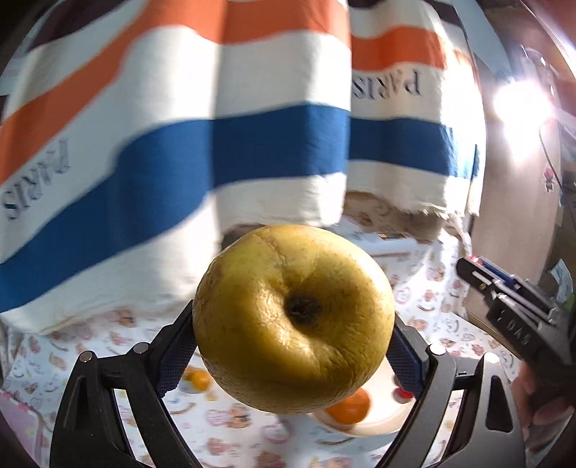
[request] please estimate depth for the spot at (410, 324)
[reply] 354 millimetres
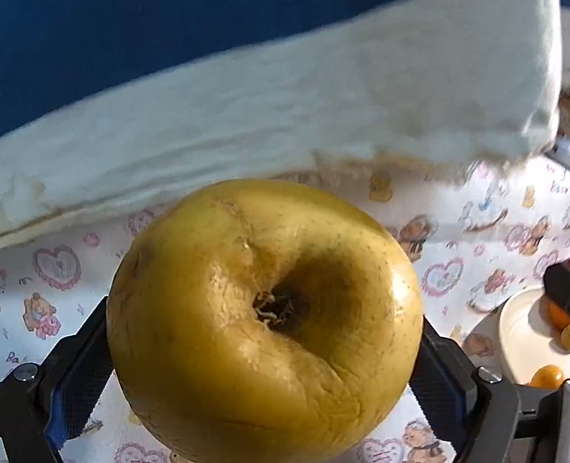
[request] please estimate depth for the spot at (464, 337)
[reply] 245 millimetres
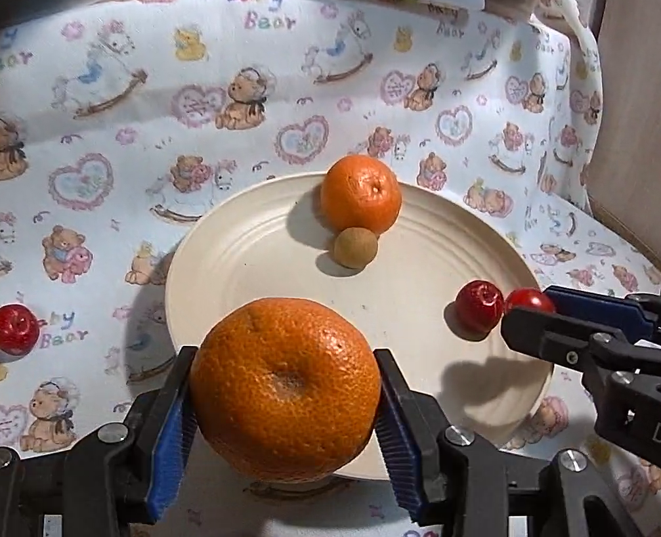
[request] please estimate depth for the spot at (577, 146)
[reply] 364 millimetres
